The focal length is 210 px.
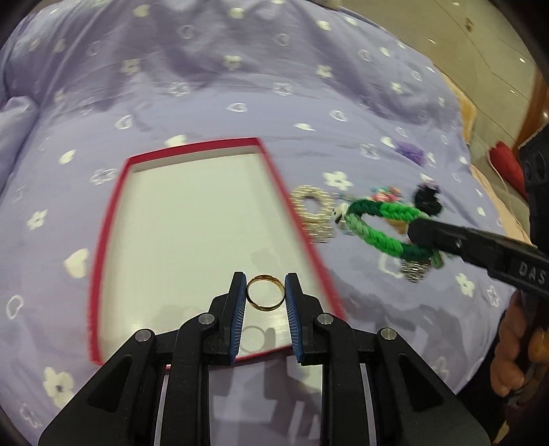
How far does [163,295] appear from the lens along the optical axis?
0.175 meters

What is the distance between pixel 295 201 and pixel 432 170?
0.427m

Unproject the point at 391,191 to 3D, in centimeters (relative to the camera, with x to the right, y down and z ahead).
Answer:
(20.9, -5.7, 30.2)

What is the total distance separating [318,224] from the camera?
0.243m

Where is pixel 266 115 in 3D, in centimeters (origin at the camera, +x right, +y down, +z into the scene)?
(0.2, -21.9, 38.2)

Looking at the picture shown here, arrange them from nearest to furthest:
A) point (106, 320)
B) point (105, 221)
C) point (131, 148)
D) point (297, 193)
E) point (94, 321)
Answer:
point (94, 321) < point (106, 320) < point (105, 221) < point (297, 193) < point (131, 148)

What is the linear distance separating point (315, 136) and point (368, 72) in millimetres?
338

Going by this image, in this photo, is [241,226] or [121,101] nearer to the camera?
[241,226]

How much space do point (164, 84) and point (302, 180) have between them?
0.372 metres

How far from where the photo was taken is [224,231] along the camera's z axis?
22.8 cm

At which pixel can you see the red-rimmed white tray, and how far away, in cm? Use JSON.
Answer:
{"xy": [113, 205], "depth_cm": 21.2}

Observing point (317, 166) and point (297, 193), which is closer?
point (297, 193)

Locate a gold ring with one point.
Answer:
(266,296)

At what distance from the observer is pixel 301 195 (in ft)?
0.878

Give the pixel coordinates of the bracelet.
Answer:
(381, 236)

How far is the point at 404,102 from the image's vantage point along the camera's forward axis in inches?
18.48

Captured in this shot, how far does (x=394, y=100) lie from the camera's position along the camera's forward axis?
18.37 inches

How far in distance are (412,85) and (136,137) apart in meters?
0.791

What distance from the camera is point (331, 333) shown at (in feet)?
0.228

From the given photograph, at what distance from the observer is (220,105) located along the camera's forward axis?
0.380 metres
